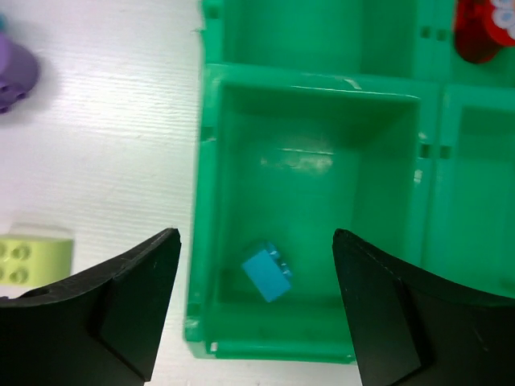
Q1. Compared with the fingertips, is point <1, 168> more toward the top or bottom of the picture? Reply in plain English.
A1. Point <1, 168> is closer to the top edge than the fingertips.

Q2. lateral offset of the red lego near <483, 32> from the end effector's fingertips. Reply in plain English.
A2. For the fingers to line up with the red lego near <483, 32>, the hand should shift 6.2 inches to the right.

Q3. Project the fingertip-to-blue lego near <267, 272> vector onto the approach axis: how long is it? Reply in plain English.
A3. Ignoring sideways offset, the blue lego near <267, 272> is ahead of the fingertips along the gripper's pointing direction by 0.5 inches.

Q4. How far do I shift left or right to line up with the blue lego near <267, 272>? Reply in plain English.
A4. Measured left/right from the fingertips, the blue lego near <267, 272> sits 0.3 inches to the right.

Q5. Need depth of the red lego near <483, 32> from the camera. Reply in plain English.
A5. As far as I can tell, the red lego near <483, 32> is 8.6 inches from the camera.

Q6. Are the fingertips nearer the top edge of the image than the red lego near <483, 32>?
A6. No.

